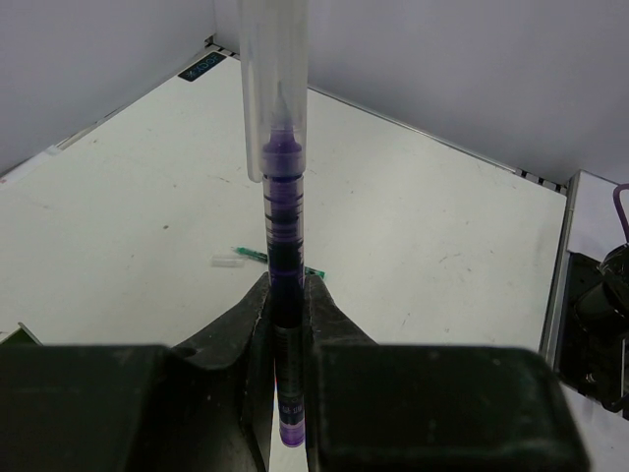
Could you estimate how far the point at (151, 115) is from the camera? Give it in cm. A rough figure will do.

63 cm

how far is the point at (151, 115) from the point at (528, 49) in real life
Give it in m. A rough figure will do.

0.59 m

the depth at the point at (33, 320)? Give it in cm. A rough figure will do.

42 cm

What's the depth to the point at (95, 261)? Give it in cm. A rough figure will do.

47 cm

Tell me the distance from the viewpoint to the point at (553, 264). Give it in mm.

537 mm

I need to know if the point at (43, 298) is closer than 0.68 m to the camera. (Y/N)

Y

